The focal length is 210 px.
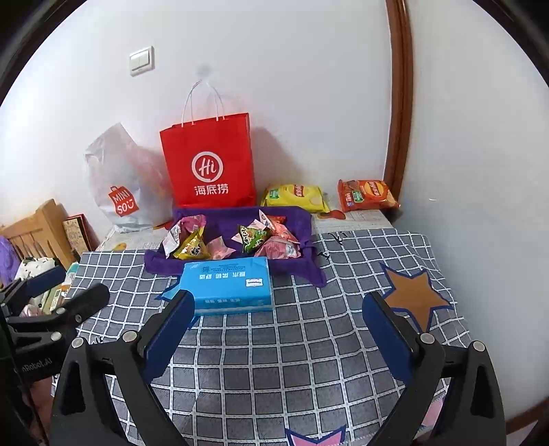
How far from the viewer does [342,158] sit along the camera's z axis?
24.99 inches

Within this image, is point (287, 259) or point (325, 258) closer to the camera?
point (287, 259)

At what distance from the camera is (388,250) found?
452 mm

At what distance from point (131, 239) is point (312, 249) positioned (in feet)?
1.678

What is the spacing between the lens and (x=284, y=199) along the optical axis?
0.580 metres

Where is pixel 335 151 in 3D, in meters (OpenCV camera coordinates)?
(0.179, -0.262, 0.620)

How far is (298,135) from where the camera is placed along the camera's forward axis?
1.917ft

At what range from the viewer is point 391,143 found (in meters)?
0.594

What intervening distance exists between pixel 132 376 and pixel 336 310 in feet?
1.110

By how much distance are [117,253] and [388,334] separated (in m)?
0.596

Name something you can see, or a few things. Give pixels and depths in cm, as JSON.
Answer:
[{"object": "grey Miniso plastic bag", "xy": [120, 186], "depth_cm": 44.4}, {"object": "yellow chip bag", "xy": [295, 197], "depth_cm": 58.8}, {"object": "blue tissue pack", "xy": [229, 284], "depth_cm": 32.1}, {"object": "red paper bag", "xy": [208, 161], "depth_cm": 49.0}, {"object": "purple cloth", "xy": [161, 264], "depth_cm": 39.2}, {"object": "orange chip bag", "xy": [367, 194], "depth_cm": 60.3}]

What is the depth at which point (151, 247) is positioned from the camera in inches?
18.97

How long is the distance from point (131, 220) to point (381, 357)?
0.688 meters

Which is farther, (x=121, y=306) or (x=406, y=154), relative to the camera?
(x=406, y=154)

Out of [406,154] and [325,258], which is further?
[406,154]

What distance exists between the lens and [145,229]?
21.74 inches

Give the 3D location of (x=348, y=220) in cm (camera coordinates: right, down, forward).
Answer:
(19.2, -3.8, 56.6)

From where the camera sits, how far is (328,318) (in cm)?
32.8
